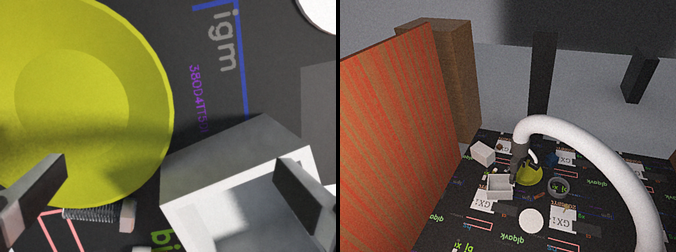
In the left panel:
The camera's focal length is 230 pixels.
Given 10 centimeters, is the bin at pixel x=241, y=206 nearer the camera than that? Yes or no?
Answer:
no
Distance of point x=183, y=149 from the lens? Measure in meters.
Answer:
0.187 meters
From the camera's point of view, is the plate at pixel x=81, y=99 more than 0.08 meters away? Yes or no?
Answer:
yes
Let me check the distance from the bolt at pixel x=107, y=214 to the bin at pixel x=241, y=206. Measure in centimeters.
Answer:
11.4 centimeters
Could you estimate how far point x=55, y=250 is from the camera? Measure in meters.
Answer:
0.224 meters
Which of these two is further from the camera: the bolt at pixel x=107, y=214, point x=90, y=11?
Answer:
the bolt at pixel x=107, y=214
